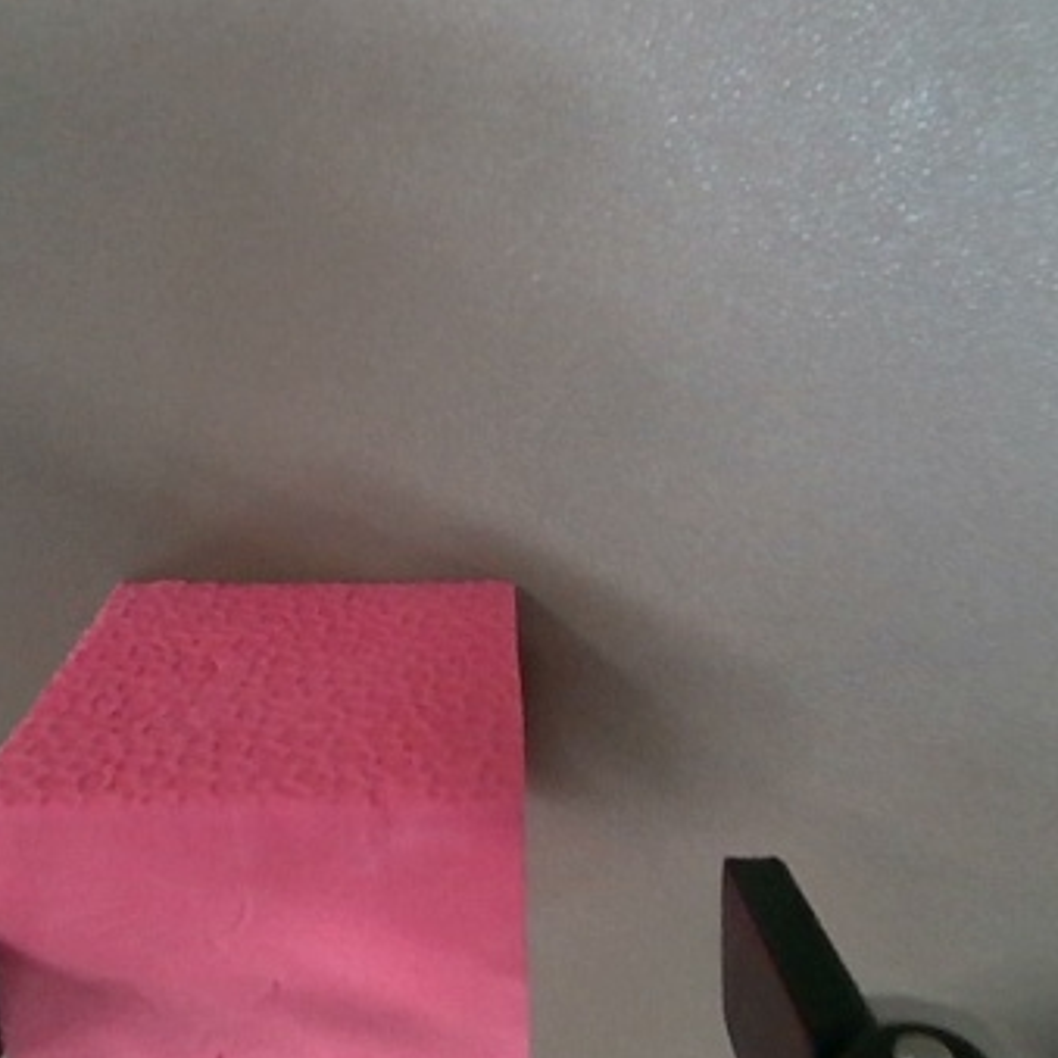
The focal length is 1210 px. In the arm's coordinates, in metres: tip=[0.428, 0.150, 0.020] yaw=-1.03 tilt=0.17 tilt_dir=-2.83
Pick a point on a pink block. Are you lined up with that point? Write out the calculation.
Pink block: at (248, 822)
Where the gripper would land: (367, 884)
Error right in the picture ≈ -0.008 m
Error up in the picture ≈ 0.031 m
Picture right, in the arm's axes = (cos(yaw), sin(yaw)) = (cos(-1.03), sin(-1.03)) = (0.515, -0.857)
Picture up, in the arm's axes = (-sin(yaw), cos(yaw)) = (0.857, 0.515)
Move = error right × picture right + error up × picture up = -0.008 × (0.515, -0.857) + 0.031 × (0.857, 0.515) = (0.022, 0.023) m
Goal = tip + move = (0.428, 0.150) + (0.022, 0.023) = (0.450, 0.173) m
Distance to move = √(0.022² + 0.023²) = 0.032 m
Lined up (within 0.02 m)? 0.032 ≥ 0.02, so no
